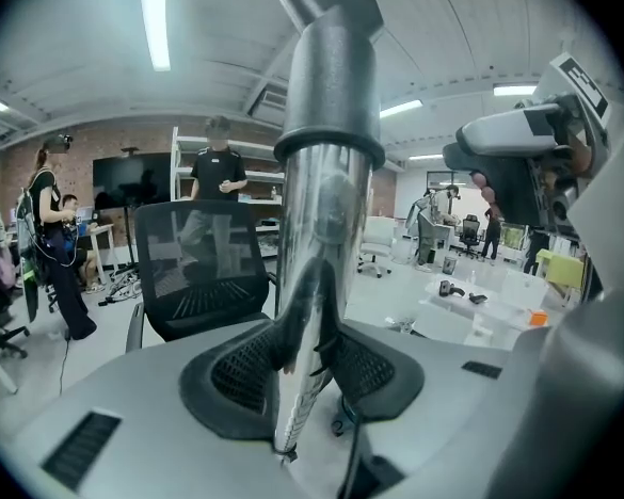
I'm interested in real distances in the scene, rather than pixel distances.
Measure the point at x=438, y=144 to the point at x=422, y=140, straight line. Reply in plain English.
approx 49 centimetres
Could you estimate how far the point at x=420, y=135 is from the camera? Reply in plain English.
Estimated at 348 centimetres.
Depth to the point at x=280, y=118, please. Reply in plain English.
That's 264 centimetres.
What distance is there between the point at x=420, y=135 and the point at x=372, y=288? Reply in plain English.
444 centimetres or so.
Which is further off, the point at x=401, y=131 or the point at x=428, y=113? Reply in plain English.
Probably the point at x=401, y=131.
